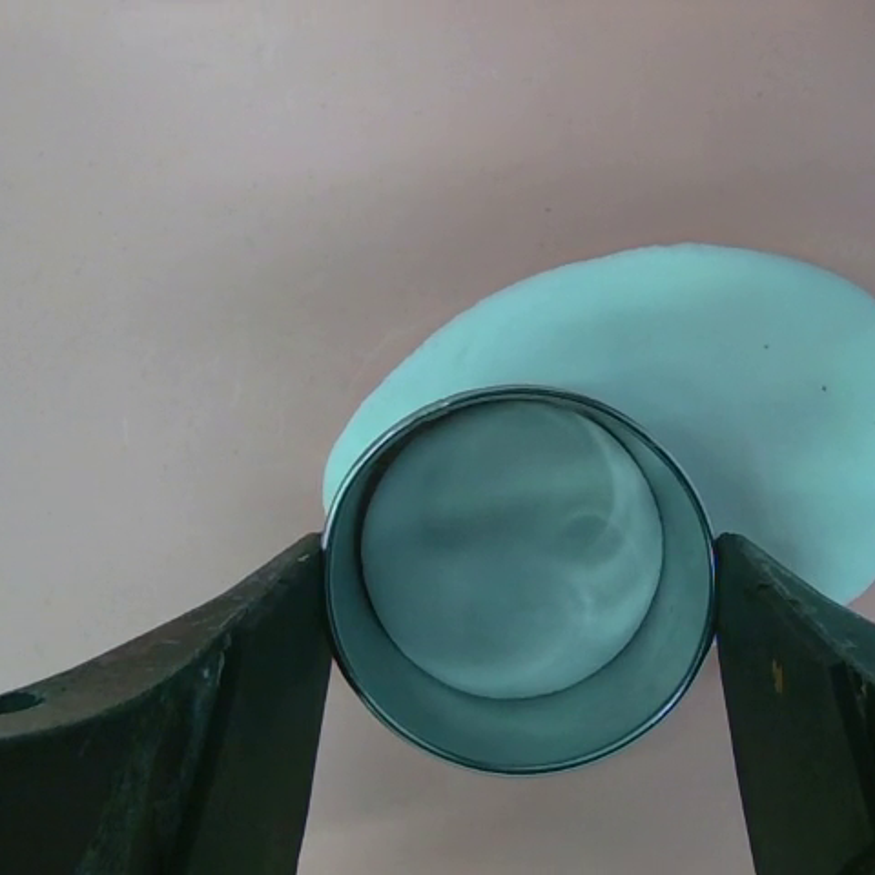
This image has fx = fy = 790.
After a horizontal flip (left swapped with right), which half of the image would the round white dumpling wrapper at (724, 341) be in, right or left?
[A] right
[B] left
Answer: [B] left
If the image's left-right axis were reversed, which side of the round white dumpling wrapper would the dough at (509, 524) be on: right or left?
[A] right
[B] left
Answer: [A] right
